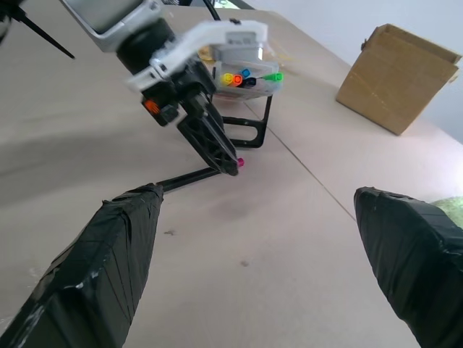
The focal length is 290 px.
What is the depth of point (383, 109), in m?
0.473
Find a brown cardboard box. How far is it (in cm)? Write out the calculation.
Location: (398, 76)
Endpoints: (357, 58), (432, 97)
Size in the image = √((432 - 357)² + (97 - 58)²) = 85 px
Physical size ≈ 12.8 cm
Depth = focal length × physical size / size in the image = 290 × 12.8 / 85 = 43.7 cm
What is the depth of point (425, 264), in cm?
6.3
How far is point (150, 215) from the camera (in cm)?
9.0
